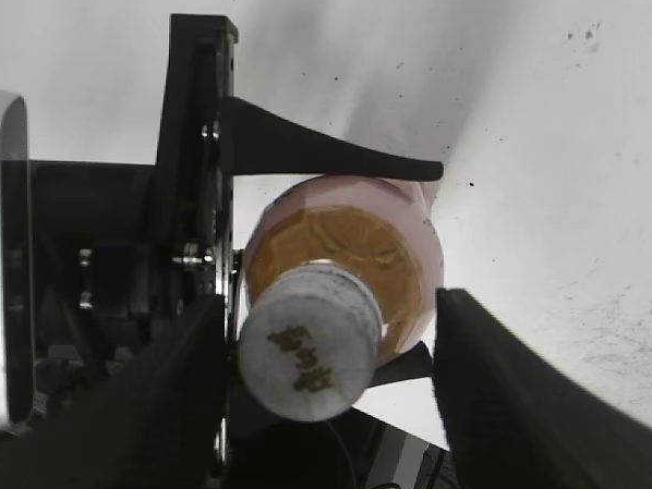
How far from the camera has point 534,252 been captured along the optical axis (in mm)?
309

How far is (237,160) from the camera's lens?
160mm

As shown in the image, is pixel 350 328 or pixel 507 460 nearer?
pixel 507 460

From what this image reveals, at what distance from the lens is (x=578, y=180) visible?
0.29 m

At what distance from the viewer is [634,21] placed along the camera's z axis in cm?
27.1

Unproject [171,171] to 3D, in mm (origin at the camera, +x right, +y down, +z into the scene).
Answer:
(-46, -22, 161)

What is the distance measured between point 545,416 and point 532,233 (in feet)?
0.83

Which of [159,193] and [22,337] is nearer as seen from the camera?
[22,337]

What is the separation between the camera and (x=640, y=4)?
0.27 m

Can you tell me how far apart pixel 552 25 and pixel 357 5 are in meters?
0.10

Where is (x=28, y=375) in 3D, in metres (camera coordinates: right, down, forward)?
(-0.064, 0.028, 0.119)

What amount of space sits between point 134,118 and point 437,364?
279mm

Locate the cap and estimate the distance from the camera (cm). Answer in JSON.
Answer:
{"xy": [310, 354], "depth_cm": 11.0}

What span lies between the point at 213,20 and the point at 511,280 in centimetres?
22.8

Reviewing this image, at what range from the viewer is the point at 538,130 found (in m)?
0.29

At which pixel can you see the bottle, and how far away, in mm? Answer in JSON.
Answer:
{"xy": [346, 245], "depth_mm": 143}

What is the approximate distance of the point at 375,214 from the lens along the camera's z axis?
0.15 metres

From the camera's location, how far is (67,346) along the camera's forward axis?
16.5 cm
